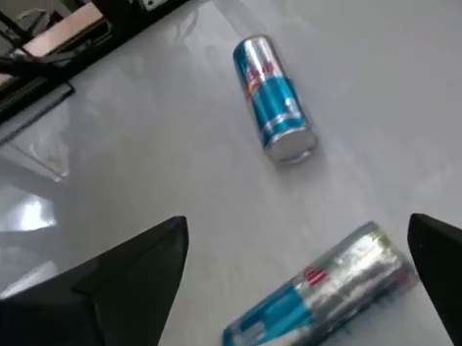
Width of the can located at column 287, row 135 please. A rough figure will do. 0.04 metres
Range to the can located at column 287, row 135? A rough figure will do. 0.27 metres
